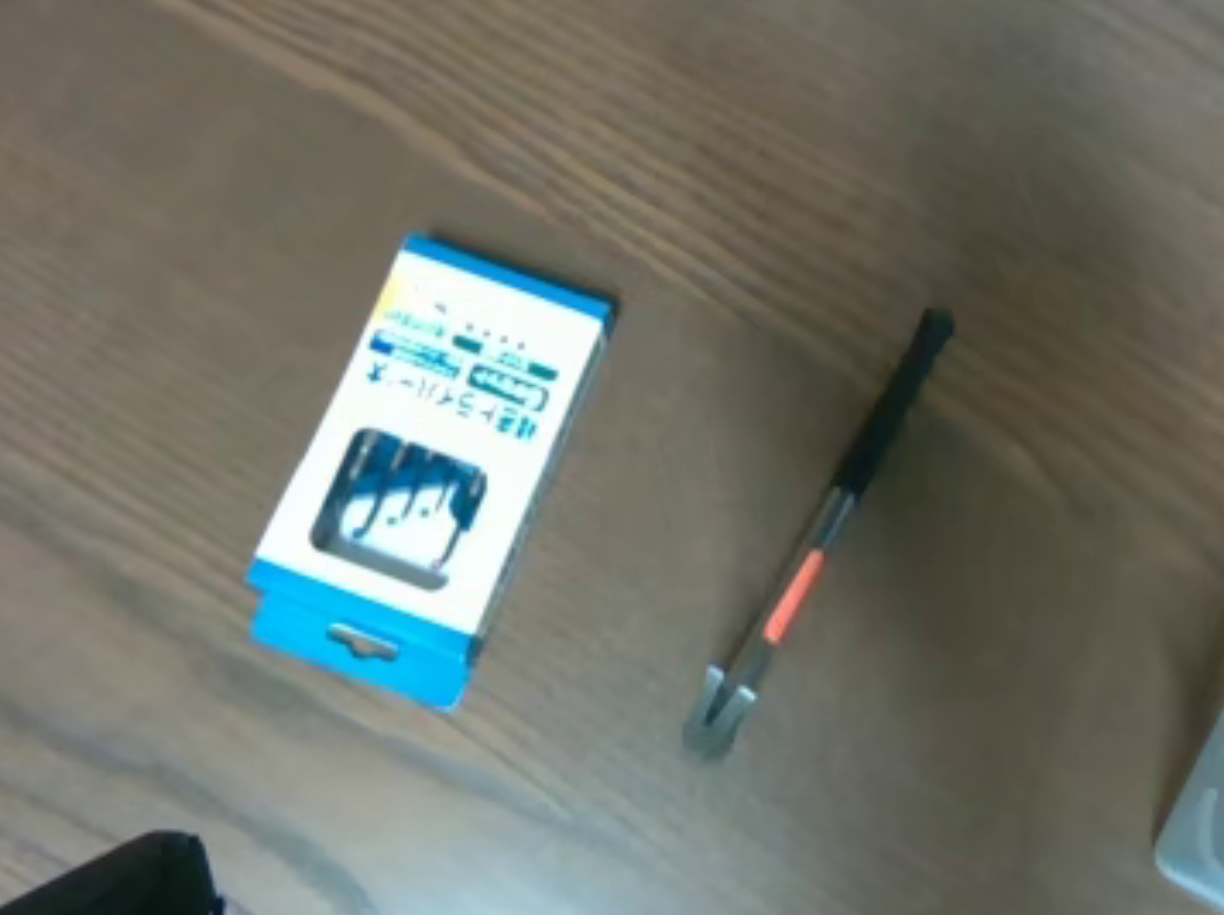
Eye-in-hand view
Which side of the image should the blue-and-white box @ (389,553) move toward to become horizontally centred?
Right
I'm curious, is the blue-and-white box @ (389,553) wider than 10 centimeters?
No
